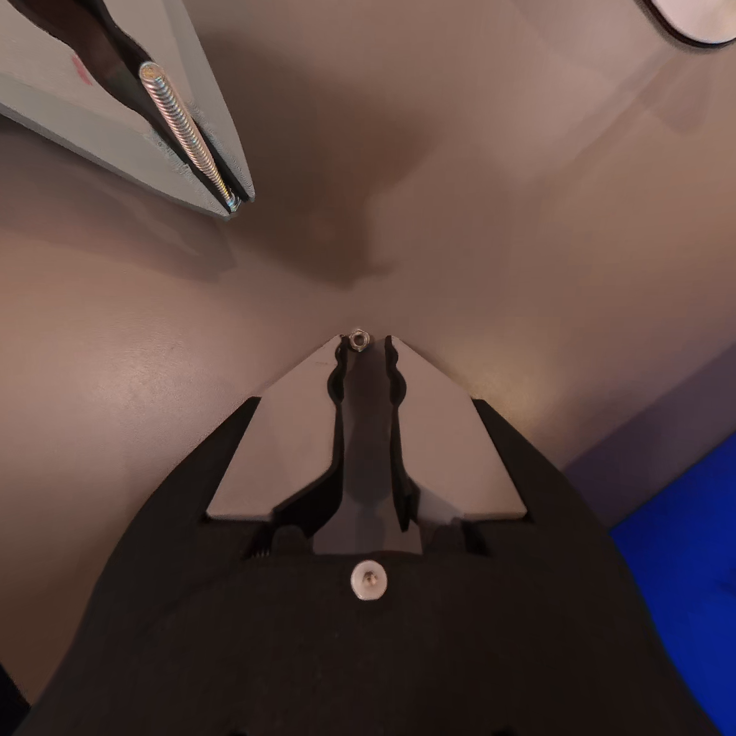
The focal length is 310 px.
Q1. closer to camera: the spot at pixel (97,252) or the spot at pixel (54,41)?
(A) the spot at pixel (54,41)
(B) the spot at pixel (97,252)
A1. (A)

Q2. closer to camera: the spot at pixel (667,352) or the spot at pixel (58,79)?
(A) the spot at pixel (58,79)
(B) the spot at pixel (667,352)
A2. (A)

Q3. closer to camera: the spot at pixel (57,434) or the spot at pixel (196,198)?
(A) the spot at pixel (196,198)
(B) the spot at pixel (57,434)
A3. (A)

